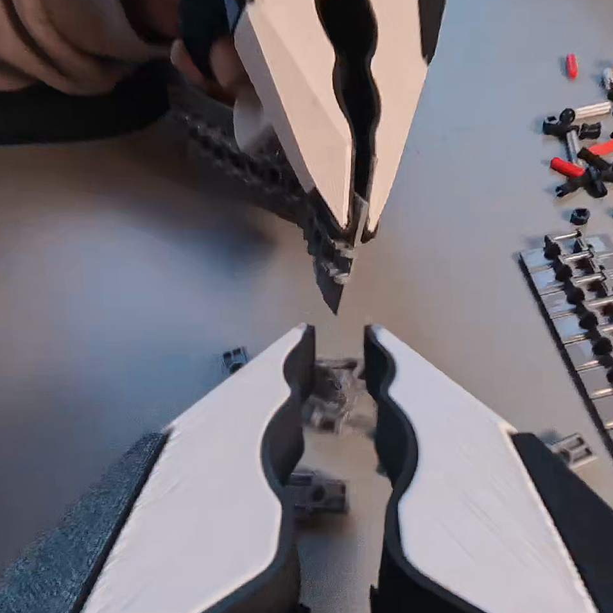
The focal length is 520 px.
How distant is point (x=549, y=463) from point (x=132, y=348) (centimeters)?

18.6 cm

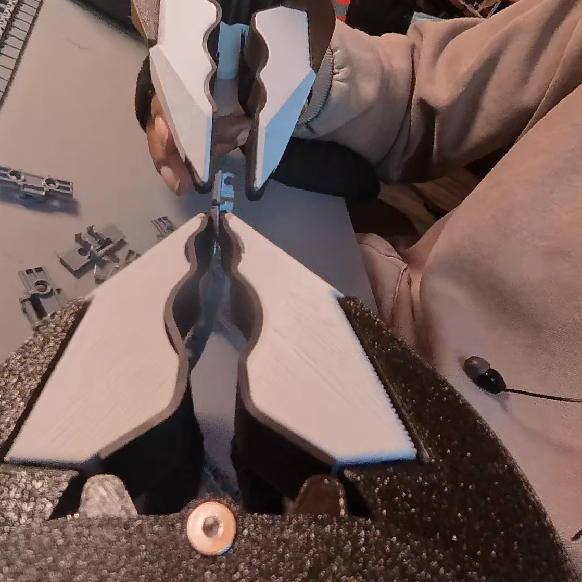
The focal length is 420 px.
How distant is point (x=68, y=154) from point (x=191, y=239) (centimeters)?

15.5 cm

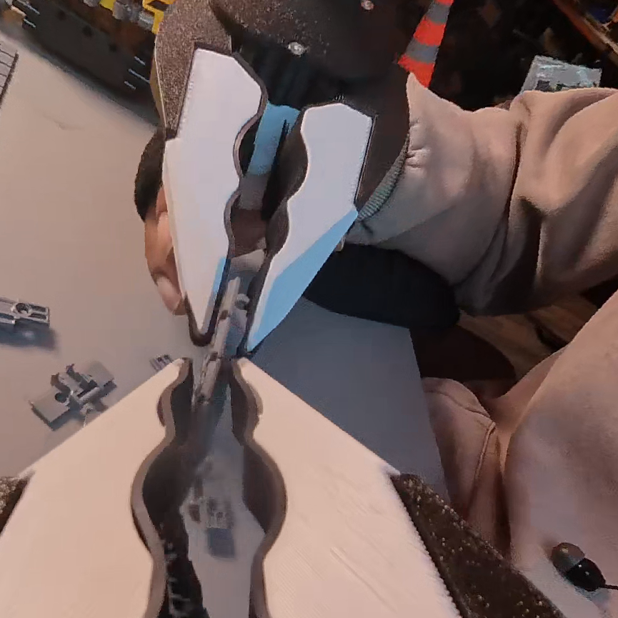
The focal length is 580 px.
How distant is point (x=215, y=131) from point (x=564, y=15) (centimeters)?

427.1 cm

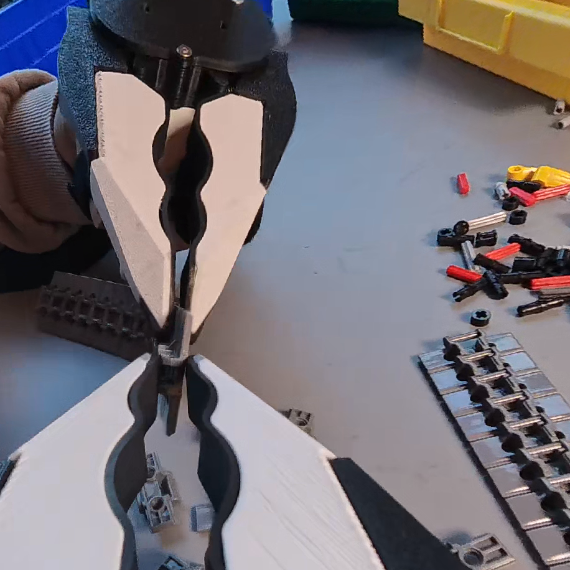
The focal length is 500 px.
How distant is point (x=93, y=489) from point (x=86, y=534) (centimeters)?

1.1 cm

